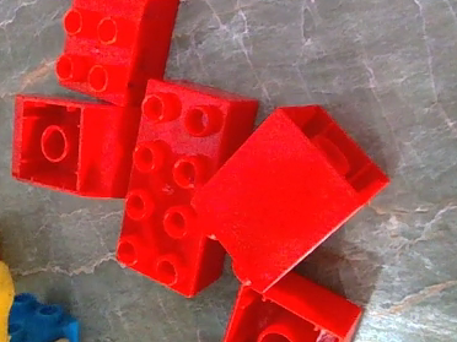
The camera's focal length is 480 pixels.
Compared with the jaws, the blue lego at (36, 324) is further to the left in the image.
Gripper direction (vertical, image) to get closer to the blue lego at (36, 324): down.
